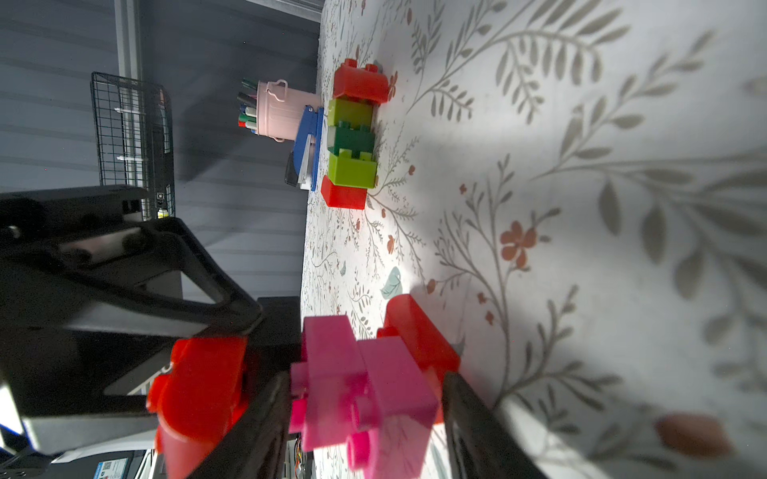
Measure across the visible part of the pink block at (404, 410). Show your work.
Real size ~ 2.7 cm
Edges: (352, 404), (435, 414)
Apparent size = sqrt((435 - 352)**2 + (414 - 404)**2) = 84 px
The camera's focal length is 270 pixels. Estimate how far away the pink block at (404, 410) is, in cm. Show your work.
Depth = focal length * real size / apparent size = 270 * 2.7 / 84 = 8.7 cm
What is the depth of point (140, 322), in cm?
9.5
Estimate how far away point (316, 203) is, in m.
0.528
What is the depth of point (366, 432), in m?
0.089
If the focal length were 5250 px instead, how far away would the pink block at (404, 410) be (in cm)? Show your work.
Depth = focal length * real size / apparent size = 5250 * 2.7 / 84 = 168.8 cm
